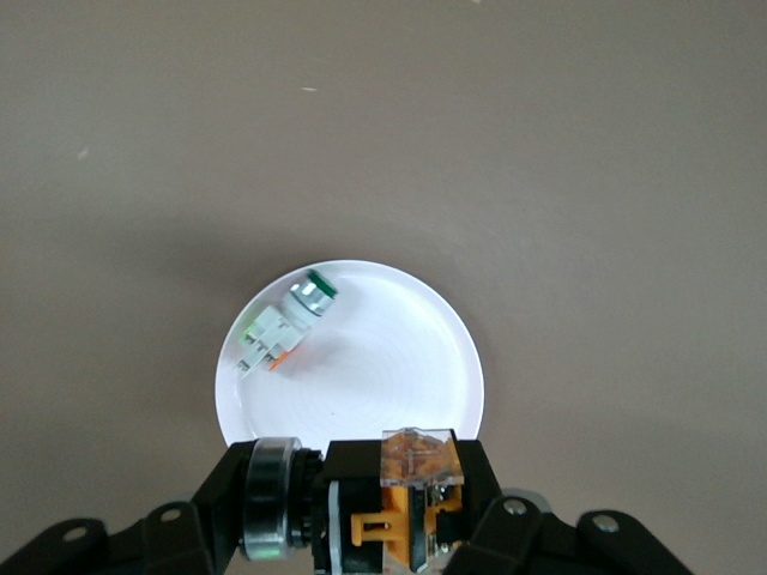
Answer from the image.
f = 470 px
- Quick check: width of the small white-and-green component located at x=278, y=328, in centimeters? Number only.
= 3.0
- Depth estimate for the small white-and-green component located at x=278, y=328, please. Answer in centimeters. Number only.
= 30.1
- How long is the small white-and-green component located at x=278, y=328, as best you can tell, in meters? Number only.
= 0.084
